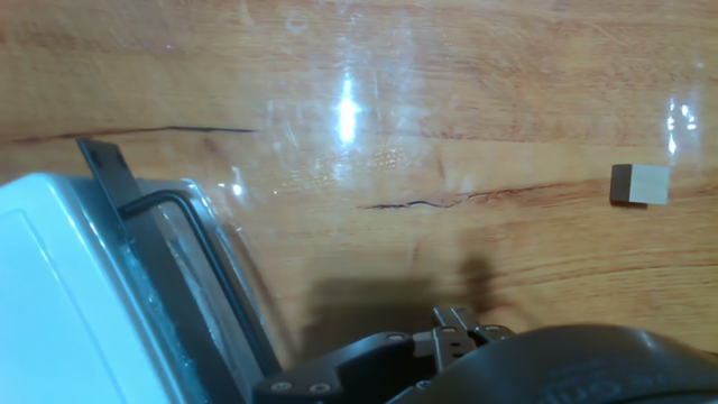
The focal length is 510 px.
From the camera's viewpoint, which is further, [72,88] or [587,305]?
[587,305]

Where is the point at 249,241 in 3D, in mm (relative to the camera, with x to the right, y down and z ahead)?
(-93, 30, 404)

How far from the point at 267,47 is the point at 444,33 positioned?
14.1cm

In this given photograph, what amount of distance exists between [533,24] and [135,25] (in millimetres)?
312

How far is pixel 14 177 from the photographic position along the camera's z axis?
39.2cm

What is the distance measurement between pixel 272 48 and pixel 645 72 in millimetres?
301

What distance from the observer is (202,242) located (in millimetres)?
236

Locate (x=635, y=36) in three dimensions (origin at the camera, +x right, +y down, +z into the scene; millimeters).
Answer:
(218, -136, 413)

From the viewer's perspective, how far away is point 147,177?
1.304 feet

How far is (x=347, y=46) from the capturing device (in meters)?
0.401

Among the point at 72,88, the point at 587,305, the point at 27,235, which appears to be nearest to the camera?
the point at 27,235

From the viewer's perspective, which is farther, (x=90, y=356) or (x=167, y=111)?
(x=167, y=111)

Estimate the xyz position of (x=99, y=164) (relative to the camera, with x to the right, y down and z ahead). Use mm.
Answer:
(-119, -18, 227)

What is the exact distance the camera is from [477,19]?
406 millimetres

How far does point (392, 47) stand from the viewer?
0.403 meters

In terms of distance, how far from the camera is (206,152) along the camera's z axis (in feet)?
1.309

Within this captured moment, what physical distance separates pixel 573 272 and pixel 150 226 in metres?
0.326

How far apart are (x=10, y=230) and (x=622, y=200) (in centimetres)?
39.4

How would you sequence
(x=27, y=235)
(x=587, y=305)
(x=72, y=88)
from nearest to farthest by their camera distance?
1. (x=27, y=235)
2. (x=72, y=88)
3. (x=587, y=305)

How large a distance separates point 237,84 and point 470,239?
22.3 cm

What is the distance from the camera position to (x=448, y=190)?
410mm

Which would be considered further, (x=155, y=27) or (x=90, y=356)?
(x=155, y=27)

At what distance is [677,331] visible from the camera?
424mm
